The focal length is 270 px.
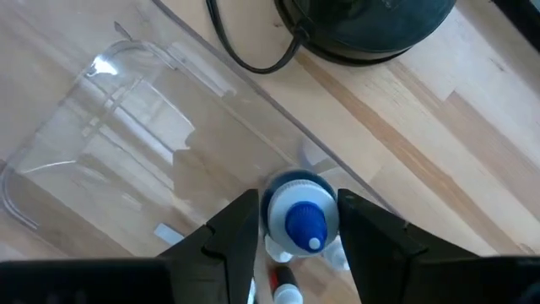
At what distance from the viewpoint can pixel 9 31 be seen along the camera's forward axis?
0.560 feet

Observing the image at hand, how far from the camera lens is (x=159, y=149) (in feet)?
0.619

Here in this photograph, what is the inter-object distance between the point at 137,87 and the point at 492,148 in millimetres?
279

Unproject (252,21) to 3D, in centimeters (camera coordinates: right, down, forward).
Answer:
(-1.5, -9.1, 19.0)

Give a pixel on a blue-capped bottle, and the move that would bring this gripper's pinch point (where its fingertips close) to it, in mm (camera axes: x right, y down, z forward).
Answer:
(301, 217), offset (-2, 3, -20)

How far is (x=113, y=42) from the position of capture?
0.179 meters

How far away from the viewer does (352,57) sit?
0.191 metres

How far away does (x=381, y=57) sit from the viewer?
191 mm

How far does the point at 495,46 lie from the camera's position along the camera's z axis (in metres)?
0.216

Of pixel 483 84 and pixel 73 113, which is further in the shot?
pixel 483 84

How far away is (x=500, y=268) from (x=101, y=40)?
0.221 m

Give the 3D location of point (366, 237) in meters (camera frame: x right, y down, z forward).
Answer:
(0.026, 0.024, 0.078)

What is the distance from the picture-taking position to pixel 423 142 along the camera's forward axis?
0.215m

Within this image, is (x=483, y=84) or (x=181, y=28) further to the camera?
(x=483, y=84)

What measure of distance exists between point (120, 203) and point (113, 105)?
0.218 ft

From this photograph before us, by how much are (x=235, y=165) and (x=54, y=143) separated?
12.1cm

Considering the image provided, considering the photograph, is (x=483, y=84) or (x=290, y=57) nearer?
(x=290, y=57)

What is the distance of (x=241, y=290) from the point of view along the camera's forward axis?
7.7 centimetres
